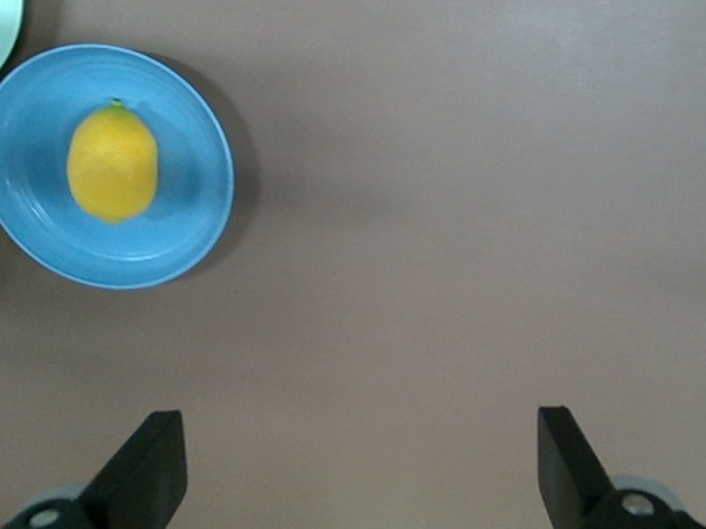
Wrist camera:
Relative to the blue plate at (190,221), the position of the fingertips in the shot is lower.
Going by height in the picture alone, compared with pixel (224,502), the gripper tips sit higher.
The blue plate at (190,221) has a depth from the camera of 493 mm.
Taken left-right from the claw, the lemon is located 194 mm left.
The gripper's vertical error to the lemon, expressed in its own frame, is 55 mm up.
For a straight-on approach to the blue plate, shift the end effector 161 mm left and 2 mm up.
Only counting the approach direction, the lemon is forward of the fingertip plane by 277 mm.
